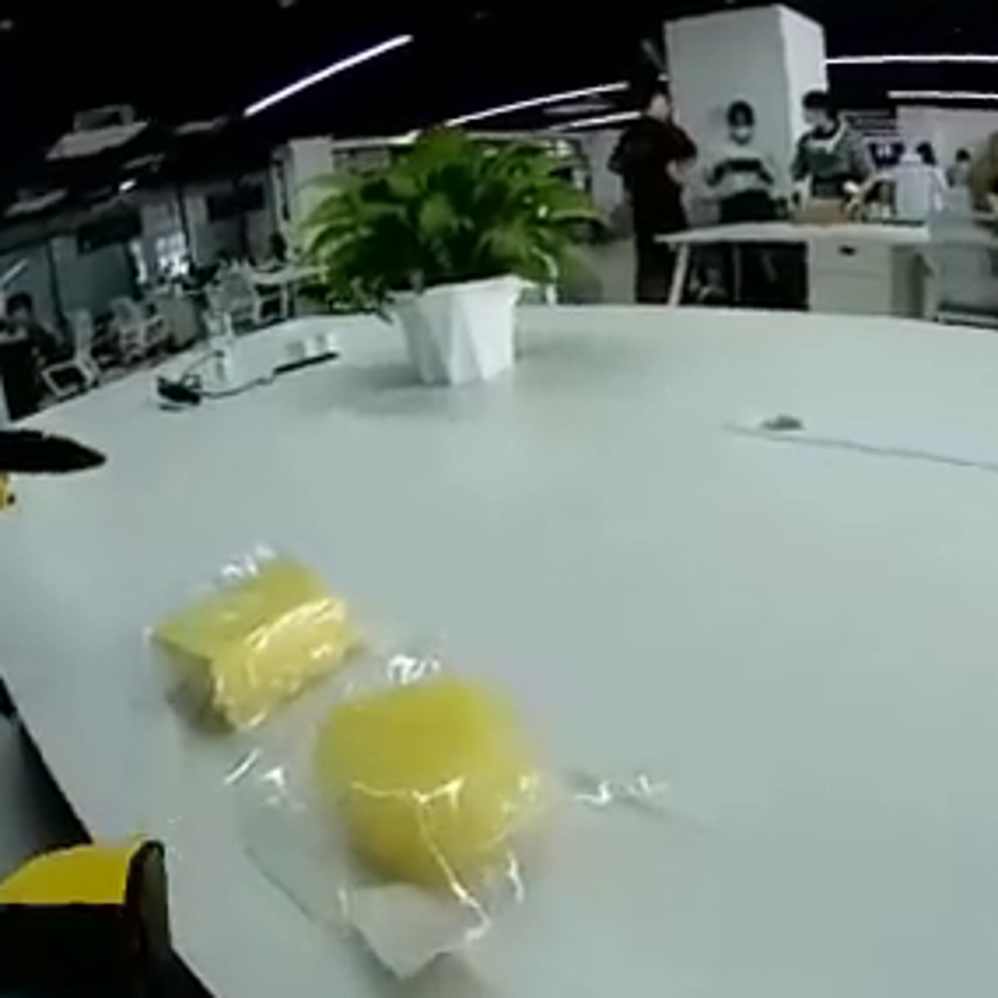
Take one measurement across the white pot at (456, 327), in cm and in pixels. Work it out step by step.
Real size ≈ 13.3 cm
Edge pixels: (408, 341), (512, 326)
Size in the image = sqrt((512 - 408)^2 + (341 - 326)^2) = 105 px
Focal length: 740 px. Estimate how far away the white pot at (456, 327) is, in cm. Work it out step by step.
Depth = focal length * real size / size in the image = 740 * 13.3 / 105 = 93.7 cm
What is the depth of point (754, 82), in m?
4.920
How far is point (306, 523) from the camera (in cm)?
55.1
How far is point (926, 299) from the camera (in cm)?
302.2
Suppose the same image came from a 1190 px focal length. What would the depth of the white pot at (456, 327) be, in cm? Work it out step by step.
Depth = focal length * real size / size in the image = 1190 * 13.3 / 105 = 150.7 cm
